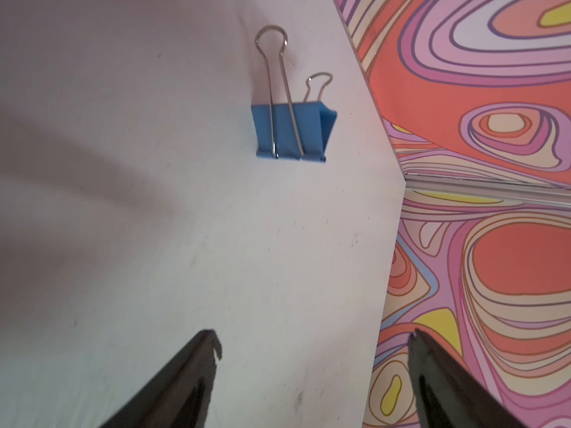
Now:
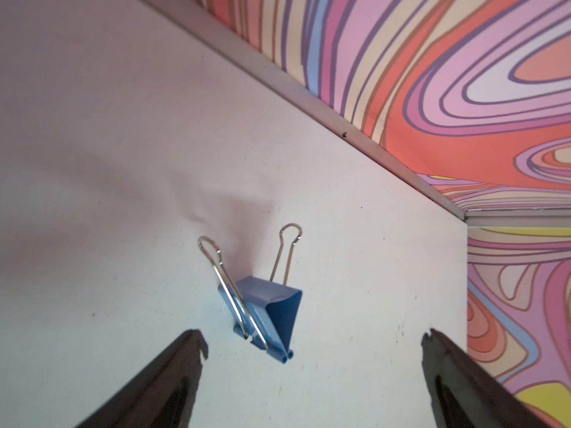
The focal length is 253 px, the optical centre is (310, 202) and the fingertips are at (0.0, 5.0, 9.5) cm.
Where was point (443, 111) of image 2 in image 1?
[430, 48]
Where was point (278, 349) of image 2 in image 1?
[315, 152]
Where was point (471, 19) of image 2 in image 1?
out of view
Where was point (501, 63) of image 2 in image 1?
[486, 7]
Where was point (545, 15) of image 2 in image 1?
out of view
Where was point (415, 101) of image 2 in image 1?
[412, 29]
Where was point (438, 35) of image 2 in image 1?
out of view
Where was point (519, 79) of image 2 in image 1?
[494, 28]
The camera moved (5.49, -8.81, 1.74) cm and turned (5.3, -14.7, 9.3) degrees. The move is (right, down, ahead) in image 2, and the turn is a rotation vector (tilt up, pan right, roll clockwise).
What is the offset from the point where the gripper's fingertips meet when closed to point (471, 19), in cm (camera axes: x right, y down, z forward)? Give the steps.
In image 1: out of view, so can't triangulate
Depth by eye ≈ 16.9 cm
Right of the camera ≈ 10.8 cm
Down from the camera ≈ -11.5 cm
Offset = (right, down, depth) − fingertips = (10.8, -11.5, 16.9) − (0.0, 5.0, 9.5) = (10.8, -16.5, 7.4) cm
Would the fingertips close on that exact spot? no
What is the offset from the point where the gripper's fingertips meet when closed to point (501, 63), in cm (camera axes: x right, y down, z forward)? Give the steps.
In image 1: (486, 7)
Lens distortion: small
With the camera's turn undone = (486, 7) rotated by (-5.3, 14.7, -9.3) degrees = (543, -30)
Shift in y = -30 − 63 = -93 px
Pixels from centre = -30 − 202 = -232 px
Depth = (focal length × move down − pixels from centre × move ahead) ÷ shift = (253 × (-8.81) − (-232) × 1.74) ÷ (-93) = (-2228.93 − (-403.68)) ÷ (-93) = -1825.25 ÷ (-93) = 19.6 cm
Right of the camera ≈ 14.8 cm
Down from the camera ≈ -10.0 cm
Offset = (right, down, depth) − fingertips = (14.8, -10.0, 19.6) − (0.0, 5.0, 9.5) = (14.8, -15.0, 10.1) cm
Would the fingertips close on that exact spot? no
